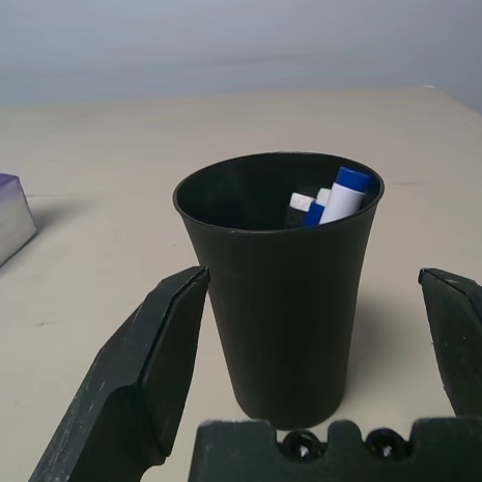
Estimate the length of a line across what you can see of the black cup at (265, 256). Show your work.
True size ≈ 12.8 cm
Edge pixels: (237, 401), (286, 153)
Size in the image = sqrt((286 - 237)^2 + (401 - 153)^2) = 253 px
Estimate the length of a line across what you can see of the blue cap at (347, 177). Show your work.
True size ≈ 1.4 cm
Edge pixels: (337, 174), (367, 184)
Size in the image = sqrt((367 - 337)^2 + (184 - 174)^2) = 32 px
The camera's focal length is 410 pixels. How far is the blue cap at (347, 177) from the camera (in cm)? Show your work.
Distance = focal length * true size / size in the image = 410 * 1.4 / 32 = 17.9 cm
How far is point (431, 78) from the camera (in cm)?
132.9
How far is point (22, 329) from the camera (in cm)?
27.8
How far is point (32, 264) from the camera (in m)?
0.352
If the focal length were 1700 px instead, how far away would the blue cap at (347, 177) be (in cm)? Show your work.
Distance = focal length * true size / size in the image = 1700 * 1.4 / 32 = 74.4 cm
